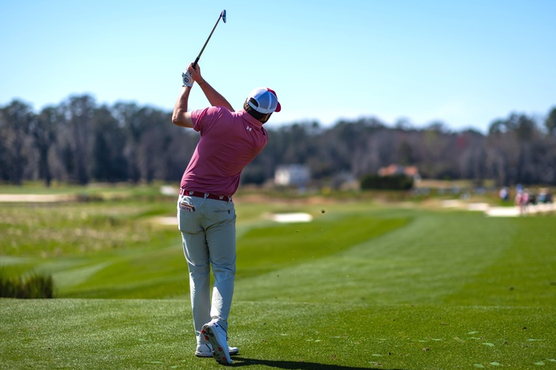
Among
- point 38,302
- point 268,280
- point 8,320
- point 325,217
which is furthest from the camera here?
point 325,217

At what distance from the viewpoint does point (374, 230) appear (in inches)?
1151

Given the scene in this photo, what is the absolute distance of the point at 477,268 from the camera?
54.4 ft

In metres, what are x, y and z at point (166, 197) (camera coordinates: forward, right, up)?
(64.63, -10.59, -1.21)

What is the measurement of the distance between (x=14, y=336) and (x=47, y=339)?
12.9 inches

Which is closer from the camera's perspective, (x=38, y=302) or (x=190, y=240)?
(x=190, y=240)

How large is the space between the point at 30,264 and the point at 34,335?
1954 cm

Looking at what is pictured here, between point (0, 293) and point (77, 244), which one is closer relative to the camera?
point (0, 293)

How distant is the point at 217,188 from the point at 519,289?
9737mm

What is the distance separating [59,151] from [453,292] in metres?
33.3

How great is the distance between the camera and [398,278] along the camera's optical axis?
1501 cm

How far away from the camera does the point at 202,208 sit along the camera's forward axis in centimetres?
585

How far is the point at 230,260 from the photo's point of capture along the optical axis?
6046mm

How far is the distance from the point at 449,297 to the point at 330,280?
2.97 metres

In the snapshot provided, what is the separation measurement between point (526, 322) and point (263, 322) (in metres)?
2.86

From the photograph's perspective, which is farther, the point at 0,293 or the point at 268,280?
the point at 268,280

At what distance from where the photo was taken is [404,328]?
7.27 meters

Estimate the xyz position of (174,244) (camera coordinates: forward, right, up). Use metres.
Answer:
(31.90, -4.81, -2.80)

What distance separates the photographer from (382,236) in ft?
87.8

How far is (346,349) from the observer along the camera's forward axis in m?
6.22

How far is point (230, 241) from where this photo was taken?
6034 millimetres

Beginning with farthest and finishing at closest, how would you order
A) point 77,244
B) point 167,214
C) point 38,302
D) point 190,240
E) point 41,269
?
1. point 167,214
2. point 77,244
3. point 41,269
4. point 38,302
5. point 190,240

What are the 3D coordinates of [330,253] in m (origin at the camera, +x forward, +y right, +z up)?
(22.25, 1.69, -2.24)
